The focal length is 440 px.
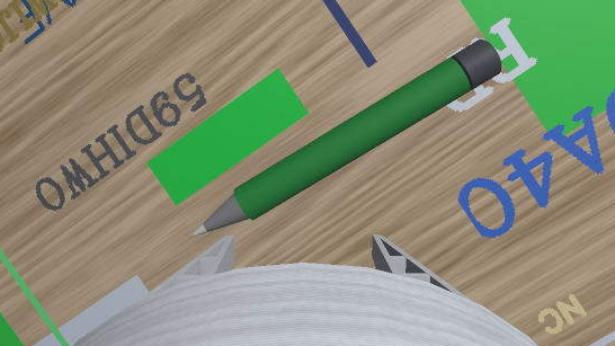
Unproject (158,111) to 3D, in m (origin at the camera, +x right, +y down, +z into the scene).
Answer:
(-0.061, -0.025, 0.179)

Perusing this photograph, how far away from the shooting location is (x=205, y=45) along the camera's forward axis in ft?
0.573

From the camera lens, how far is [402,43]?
6.64 inches

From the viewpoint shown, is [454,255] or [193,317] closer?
[193,317]

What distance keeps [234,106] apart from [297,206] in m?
0.048

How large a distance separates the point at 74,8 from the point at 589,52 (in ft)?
0.659

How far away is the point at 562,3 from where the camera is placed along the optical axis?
163 mm

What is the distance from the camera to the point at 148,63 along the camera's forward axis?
177 millimetres

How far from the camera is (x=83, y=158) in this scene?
18.4cm

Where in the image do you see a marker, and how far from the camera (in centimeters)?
(358, 134), 15.9 centimeters

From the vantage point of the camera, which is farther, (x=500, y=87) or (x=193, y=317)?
(x=500, y=87)

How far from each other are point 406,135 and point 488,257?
0.058 meters

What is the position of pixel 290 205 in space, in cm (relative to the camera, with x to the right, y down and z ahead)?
(-0.7, 1.3, 17.9)

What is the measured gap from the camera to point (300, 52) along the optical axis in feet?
0.564

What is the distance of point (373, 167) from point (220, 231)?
6.8 centimetres

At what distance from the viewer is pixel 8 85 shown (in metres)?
0.183

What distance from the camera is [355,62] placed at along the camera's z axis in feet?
0.560
